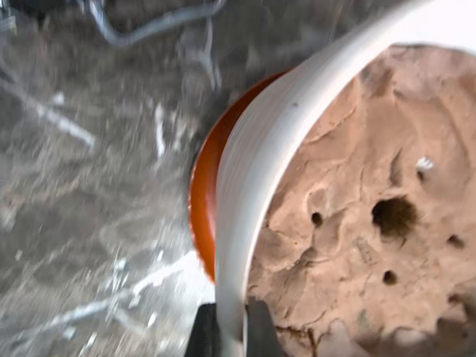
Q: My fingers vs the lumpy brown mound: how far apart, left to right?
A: 0.090 meters to the right, roughly.
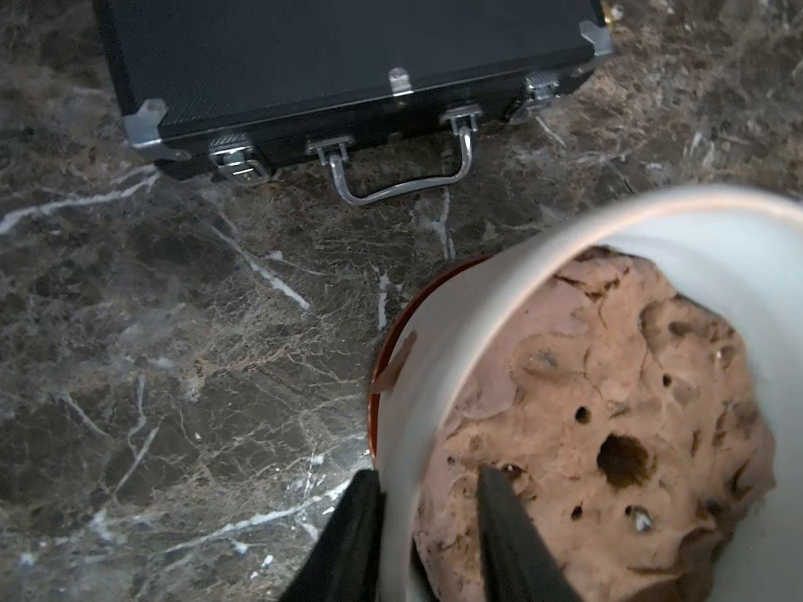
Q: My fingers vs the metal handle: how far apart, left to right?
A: 0.024 meters to the right, roughly.
